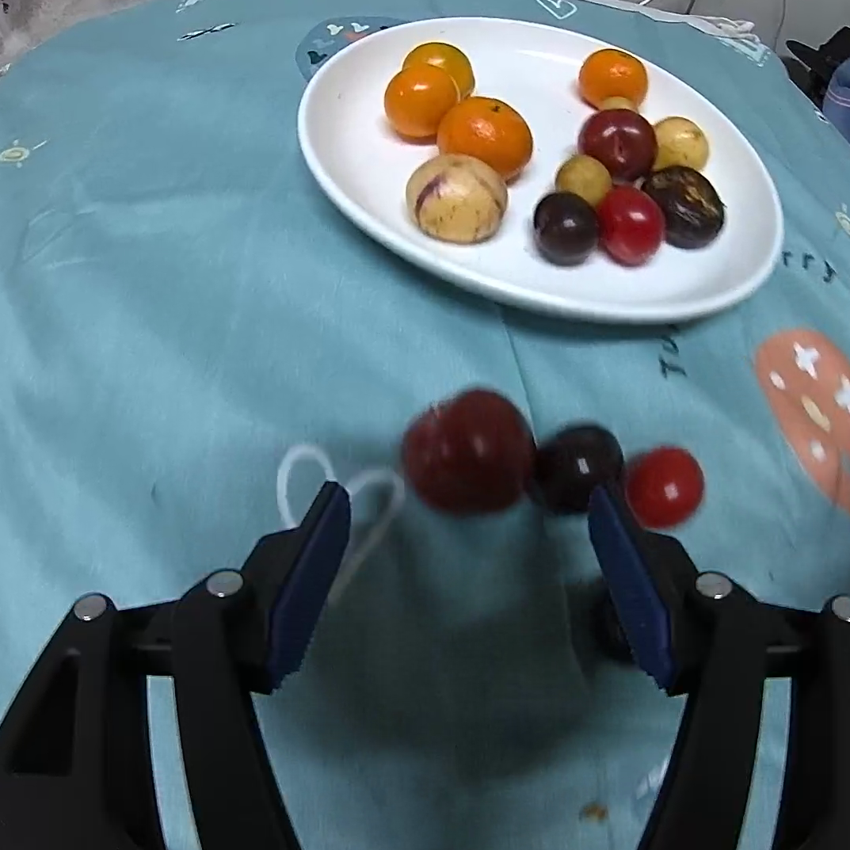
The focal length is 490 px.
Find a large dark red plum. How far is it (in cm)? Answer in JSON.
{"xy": [467, 452], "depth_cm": 13.0}
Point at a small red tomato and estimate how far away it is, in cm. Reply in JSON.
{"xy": [630, 222], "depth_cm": 19.0}
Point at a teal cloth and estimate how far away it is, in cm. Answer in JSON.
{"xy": [150, 304], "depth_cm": 16.9}
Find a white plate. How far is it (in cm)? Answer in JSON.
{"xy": [729, 280], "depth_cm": 18.9}
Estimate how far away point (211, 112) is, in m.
0.230
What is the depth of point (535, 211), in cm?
19.5
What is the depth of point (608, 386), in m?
0.180
